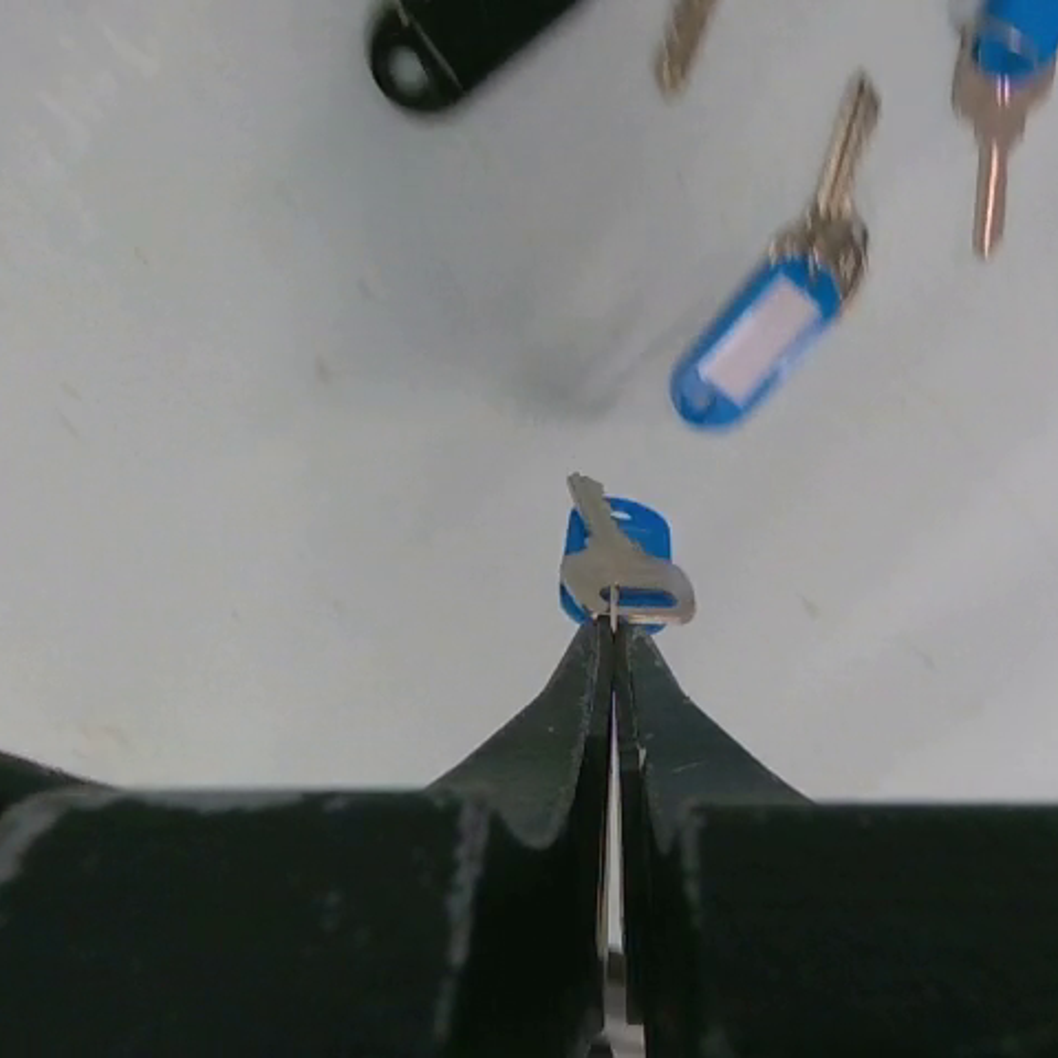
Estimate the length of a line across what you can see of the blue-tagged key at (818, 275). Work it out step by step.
True span ≈ 2.4 cm
Edges: (771, 246), (852, 296)
Span in the image = √((852 − 771)² + (296 − 246)²) = 95 px
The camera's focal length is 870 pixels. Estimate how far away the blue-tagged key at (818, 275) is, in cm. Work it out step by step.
Depth = focal length × true span / span in the image = 870 × 2.4 / 95 = 22.0 cm
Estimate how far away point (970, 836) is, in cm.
3.3
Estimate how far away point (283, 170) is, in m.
0.164
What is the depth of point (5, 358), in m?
0.169
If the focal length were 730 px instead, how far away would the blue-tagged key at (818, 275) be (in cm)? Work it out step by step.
Depth = focal length × true span / span in the image = 730 × 2.4 / 95 = 18.4 cm
